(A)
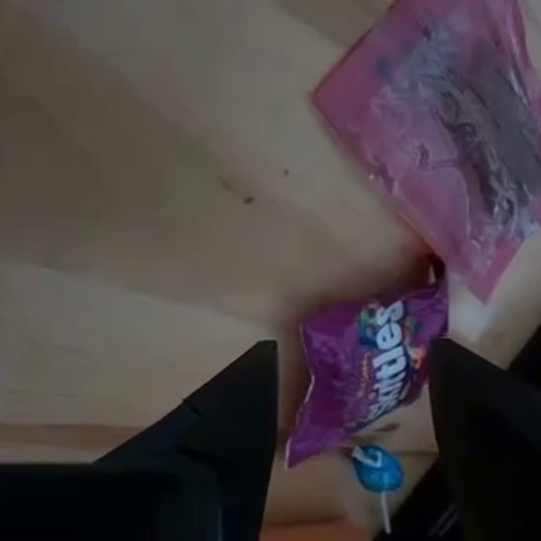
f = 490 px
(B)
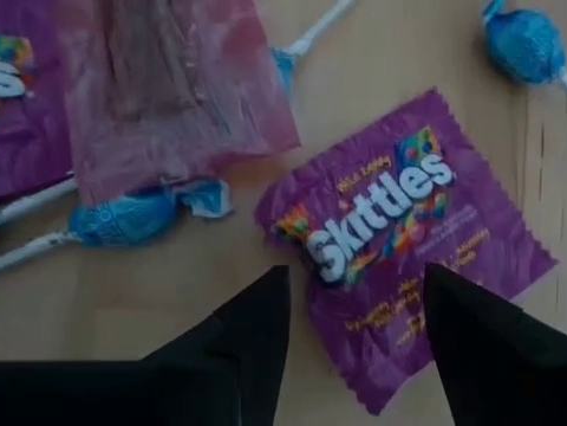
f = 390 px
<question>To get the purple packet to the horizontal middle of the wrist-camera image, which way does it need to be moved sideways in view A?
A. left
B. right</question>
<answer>A</answer>
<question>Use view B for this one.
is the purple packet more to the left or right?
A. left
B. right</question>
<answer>B</answer>
